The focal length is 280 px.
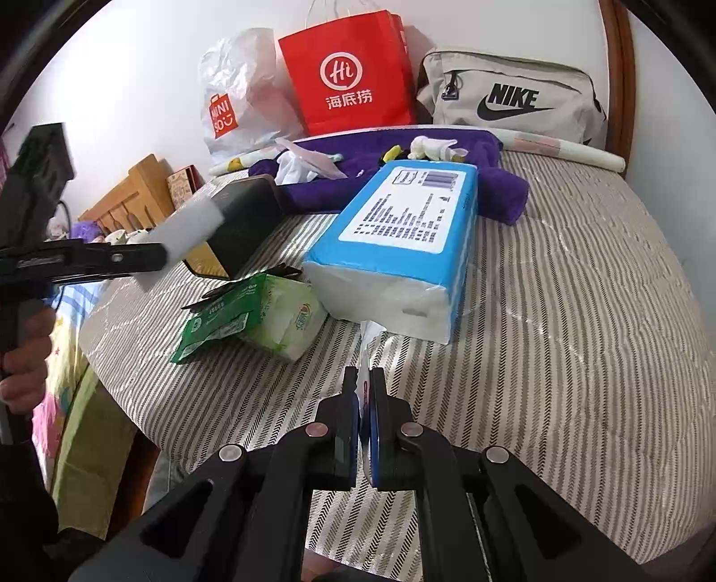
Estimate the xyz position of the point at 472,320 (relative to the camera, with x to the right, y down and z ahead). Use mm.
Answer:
(75, 11, 179)

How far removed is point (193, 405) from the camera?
17.5 centimetres

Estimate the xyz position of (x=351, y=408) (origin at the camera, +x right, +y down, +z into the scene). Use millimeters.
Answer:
(-4, 34, 86)

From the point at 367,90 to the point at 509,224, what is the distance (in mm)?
395

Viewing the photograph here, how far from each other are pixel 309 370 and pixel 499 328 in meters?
0.132

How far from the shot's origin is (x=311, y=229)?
0.294 meters

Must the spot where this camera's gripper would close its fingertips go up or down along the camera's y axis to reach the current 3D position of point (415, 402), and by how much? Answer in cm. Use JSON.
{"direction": "down", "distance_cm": 2.1}

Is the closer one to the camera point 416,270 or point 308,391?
point 416,270

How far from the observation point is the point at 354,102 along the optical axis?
0.435 m

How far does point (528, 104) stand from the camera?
306mm

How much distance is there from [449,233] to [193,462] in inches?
9.06

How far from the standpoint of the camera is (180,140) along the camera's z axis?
68.0 cm

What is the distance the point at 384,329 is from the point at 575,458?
0.152m

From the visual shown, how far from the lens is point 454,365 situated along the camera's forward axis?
6.35 inches

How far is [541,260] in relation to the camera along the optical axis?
0.662ft

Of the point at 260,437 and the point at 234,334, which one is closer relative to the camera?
the point at 260,437

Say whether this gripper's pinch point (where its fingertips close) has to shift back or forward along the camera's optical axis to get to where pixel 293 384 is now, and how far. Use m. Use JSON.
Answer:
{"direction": "forward", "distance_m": 0.046}

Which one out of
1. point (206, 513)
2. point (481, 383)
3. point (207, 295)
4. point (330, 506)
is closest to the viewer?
point (206, 513)

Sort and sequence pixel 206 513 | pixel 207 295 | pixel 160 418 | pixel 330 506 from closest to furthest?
pixel 206 513
pixel 330 506
pixel 160 418
pixel 207 295

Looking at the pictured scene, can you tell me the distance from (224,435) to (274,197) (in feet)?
0.848

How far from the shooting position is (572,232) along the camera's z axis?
21.8 cm

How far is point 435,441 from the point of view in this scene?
68mm

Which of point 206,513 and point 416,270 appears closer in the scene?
point 206,513

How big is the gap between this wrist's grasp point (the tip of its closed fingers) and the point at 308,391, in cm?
5.9

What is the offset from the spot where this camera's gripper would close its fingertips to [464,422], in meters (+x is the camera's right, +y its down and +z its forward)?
(0.056, 0.030, 0.009)

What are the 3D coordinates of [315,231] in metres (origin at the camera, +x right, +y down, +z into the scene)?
(-0.053, -0.080, 0.291)

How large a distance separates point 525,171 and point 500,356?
30.8 cm
